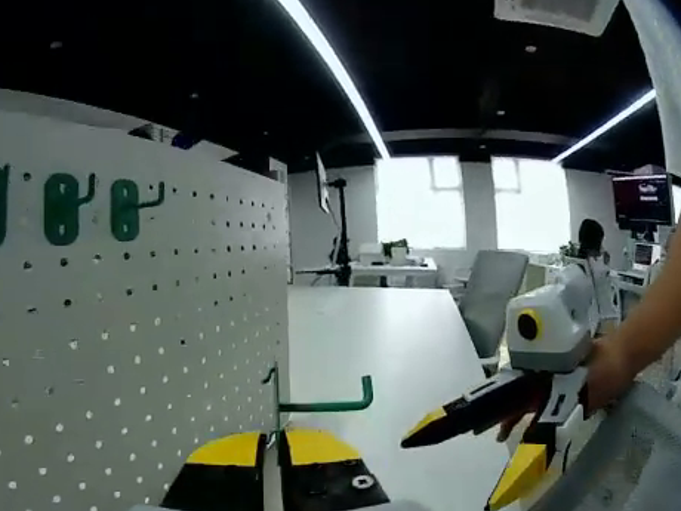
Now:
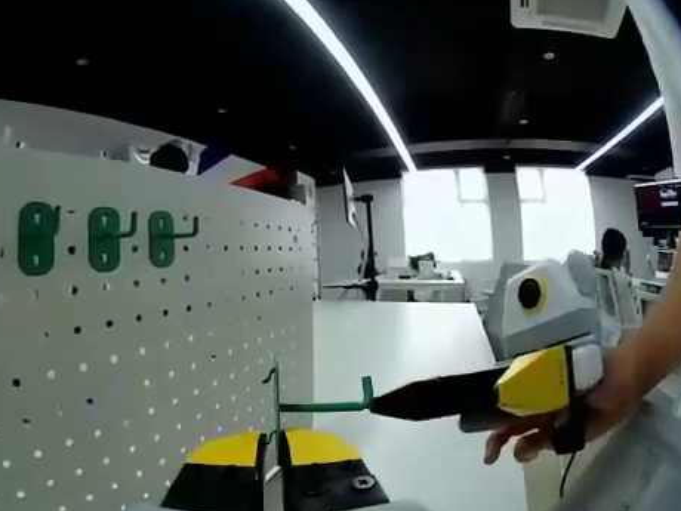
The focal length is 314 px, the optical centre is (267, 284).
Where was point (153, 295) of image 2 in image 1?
[115, 272]
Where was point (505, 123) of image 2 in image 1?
[482, 114]
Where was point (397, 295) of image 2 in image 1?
[370, 281]
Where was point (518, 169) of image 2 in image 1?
[494, 159]
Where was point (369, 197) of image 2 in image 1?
[342, 182]
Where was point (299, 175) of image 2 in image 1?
[272, 161]
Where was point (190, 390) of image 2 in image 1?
[158, 377]
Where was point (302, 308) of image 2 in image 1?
[277, 290]
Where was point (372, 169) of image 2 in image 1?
[345, 156]
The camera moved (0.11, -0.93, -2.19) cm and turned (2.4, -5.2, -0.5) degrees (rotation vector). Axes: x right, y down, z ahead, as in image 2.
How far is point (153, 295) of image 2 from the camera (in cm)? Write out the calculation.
Match in image 1: (115, 272)
Lens distortion: too large to triangulate
Depth by eye ~ 23.2 cm
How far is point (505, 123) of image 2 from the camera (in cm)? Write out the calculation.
Match in image 1: (482, 114)
Lens distortion: too large to triangulate
Depth by eye ~ 306.3 cm
